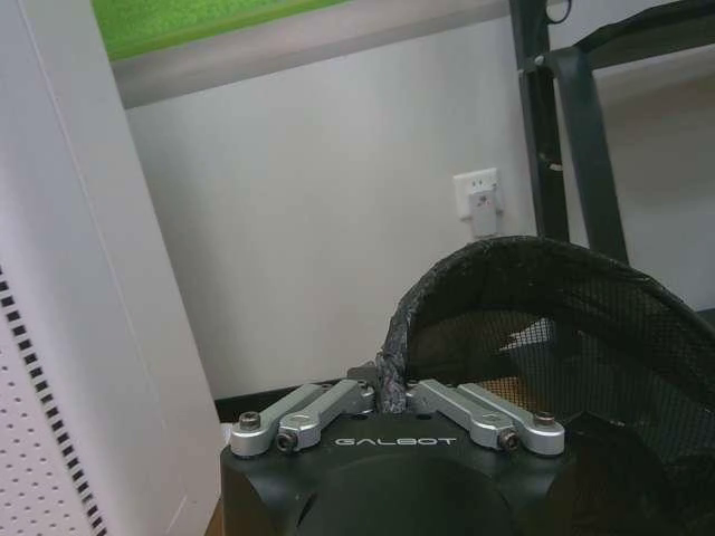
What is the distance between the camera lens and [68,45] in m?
0.504

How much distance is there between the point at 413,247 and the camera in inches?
34.21

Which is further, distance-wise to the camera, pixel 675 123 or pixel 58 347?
pixel 675 123

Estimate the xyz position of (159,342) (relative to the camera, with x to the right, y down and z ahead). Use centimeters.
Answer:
(-25.9, 8.9, 57.3)

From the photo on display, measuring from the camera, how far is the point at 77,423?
422mm

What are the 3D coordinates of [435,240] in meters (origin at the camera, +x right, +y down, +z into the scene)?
(0.151, -0.066, 0.864)

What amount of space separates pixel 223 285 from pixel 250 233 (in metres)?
0.124

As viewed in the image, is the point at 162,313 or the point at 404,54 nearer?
the point at 162,313

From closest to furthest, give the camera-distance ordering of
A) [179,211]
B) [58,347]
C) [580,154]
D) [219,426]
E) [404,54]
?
1. [58,347]
2. [580,154]
3. [219,426]
4. [404,54]
5. [179,211]

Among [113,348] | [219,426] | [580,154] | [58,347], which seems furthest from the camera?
[219,426]

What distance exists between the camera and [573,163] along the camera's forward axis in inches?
22.31

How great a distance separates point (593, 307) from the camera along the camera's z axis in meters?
0.272

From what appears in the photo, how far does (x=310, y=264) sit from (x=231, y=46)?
42.6 cm

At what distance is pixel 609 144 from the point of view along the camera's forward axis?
805 mm

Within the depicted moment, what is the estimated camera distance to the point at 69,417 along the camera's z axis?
16.45 inches

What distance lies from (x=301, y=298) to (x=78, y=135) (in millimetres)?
506

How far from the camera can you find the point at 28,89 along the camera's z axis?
1.389ft

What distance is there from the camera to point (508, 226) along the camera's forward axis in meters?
0.850

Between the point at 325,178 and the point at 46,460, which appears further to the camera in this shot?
the point at 325,178

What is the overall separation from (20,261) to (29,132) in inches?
5.01

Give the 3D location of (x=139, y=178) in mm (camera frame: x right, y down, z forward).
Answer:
(-304, -134, 609)

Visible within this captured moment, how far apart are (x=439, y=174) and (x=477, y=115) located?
4.93 inches

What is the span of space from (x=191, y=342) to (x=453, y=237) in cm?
51.0
